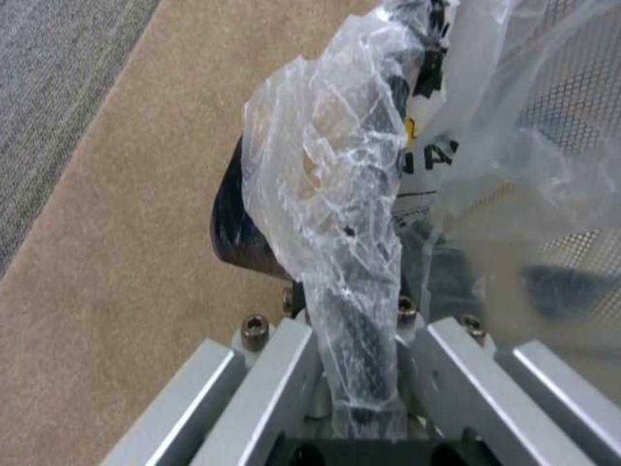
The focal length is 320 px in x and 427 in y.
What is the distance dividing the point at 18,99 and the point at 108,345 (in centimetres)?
29.0

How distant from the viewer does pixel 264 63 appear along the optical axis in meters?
0.51

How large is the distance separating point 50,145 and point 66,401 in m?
0.25

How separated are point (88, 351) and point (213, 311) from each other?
141 mm

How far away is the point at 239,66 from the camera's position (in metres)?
0.50

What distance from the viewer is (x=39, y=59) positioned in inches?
17.55

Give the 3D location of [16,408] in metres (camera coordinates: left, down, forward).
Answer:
(0.315, 0.138, 0.334)

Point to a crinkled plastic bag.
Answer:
(324, 180)

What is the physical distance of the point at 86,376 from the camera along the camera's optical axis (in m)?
0.35

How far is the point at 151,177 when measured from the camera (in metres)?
0.43

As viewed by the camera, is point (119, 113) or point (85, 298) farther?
point (119, 113)

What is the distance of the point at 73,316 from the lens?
36.6 centimetres

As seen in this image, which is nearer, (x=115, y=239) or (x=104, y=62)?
(x=115, y=239)

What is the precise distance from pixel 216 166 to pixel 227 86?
0.349 feet

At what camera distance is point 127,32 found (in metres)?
0.48

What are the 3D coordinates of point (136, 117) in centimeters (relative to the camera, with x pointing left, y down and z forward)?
(24.7, -12.5, 44.5)

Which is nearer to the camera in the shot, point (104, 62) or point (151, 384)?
point (151, 384)

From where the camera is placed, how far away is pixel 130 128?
1.442 feet
